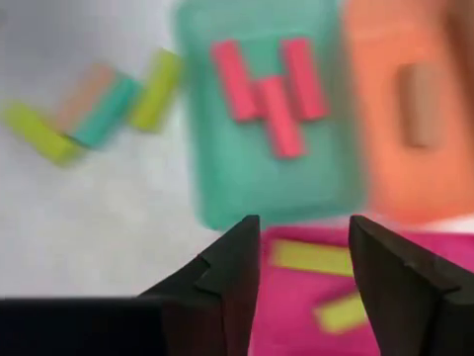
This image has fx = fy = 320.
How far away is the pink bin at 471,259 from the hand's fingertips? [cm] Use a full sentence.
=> From the fingertips, the distance to the pink bin at 471,259 comes to 21.2 cm.
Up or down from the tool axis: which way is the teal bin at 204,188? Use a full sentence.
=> In the tool frame, pointing straight at the teal bin at 204,188 requires the gripper to move down.
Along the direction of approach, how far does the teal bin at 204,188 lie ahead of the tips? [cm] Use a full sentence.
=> The gripper's remaining advance to be level with the teal bin at 204,188 is 16.7 cm.
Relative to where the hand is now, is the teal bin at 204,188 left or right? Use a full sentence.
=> Relative to the end effector, the teal bin at 204,188 falls on the left.
